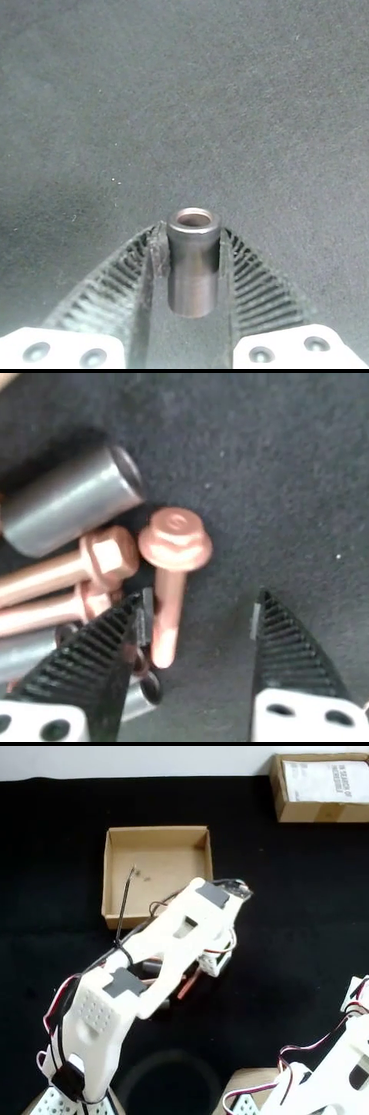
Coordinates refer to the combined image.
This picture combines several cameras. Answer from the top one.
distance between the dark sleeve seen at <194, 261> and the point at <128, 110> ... 4.6 inches
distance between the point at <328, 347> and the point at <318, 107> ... 7.0 inches
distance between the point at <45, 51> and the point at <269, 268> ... 6.9 inches
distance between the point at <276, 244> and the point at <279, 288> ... 5.0 inches
